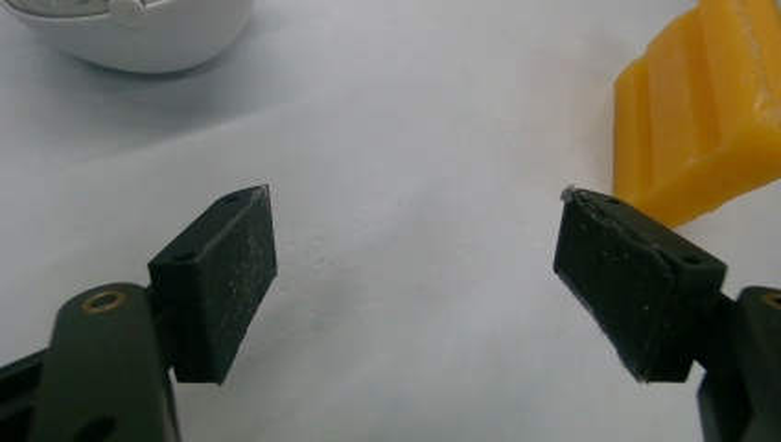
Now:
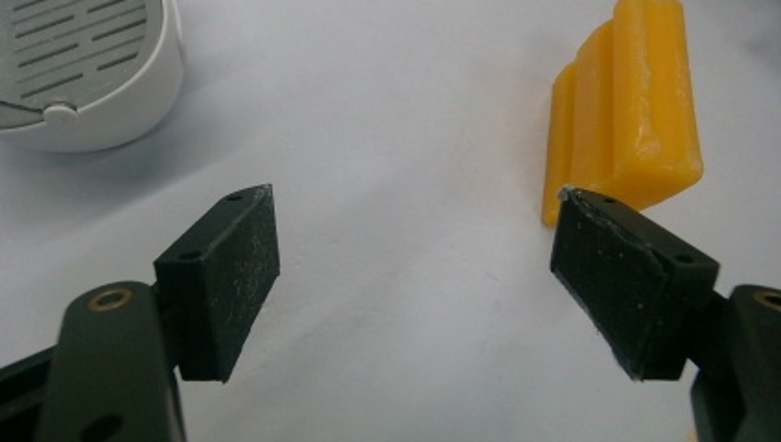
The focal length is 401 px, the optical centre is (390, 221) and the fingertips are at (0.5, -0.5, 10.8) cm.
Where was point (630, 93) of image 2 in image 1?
[737, 63]
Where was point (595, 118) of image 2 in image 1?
[685, 98]
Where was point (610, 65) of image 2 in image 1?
[699, 47]
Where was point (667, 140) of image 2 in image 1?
out of view
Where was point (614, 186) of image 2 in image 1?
[722, 159]
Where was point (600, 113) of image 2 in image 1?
[691, 92]
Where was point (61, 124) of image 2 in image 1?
[127, 18]
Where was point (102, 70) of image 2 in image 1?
out of view
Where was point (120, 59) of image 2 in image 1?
out of view
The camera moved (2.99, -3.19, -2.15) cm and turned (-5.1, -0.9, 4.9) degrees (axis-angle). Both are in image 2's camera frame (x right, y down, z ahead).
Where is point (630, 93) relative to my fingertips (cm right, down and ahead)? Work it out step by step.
Same point in image 1: (737, 63)
Lens distortion: small
With the camera's turn undone = (737, 63) rotated by (5.1, 0.9, -4.9) degrees = (747, -14)
Parallax in x = 747 - 630 = 117 px
Pixels from centre = 747 - 390 = 357 px
Depth = (focal length · move right - pixels from centre · move ahead) / parallax = (401 · 2.99 - 357 · (-2.15)) / 117 = (1198.99 - (-767.55)) / 117 = 1966.54 / 117 = 16.8 cm
Right of the camera = (x - centre x) · depth / focal length = (630 - 390) · 16.8 / 401 = 10.1 cm
Down from the camera = (y - centre y) · depth / focal length = (93 - 221) · 16.8 / 401 = -5.4 cm
Offset = (right, down, depth) - fingertips = (10.1, -5.4, 16.8) - (0.5, -0.5, 10.8) = (9.6, -4.9, 6.0) cm
Between the fingers? no
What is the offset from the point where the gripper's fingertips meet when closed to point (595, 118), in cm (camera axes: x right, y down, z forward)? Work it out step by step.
Same point in image 1: (685, 98)
Lens distortion: small
With the camera's turn undone = (685, 98) rotated by (5.1, 0.9, -4.9) degrees = (692, 29)
Parallax in x = 692 - 595 = 97 px
Pixels from centre = 692 - 390 = 302 px
Depth = (focal length · move right - pixels from centre · move ahead) / parallax = (401 · 2.99 - 302 · (-2.15)) / 97 = (1198.99 - (-649.3)) / 97 = 1848.29 / 97 = 19.1 cm
Right of the camera = (x - centre x) · depth / focal length = (595 - 390) · 19.1 / 401 = 9.8 cm
Down from the camera = (y - centre y) · depth / focal length = (118 - 221) · 19.1 / 401 = -4.9 cm
Offset = (right, down, depth) - fingertips = (9.8, -4.9, 19.1) - (0.5, -0.5, 10.8) = (9.3, -4.4, 8.3) cm
Between the fingers? no
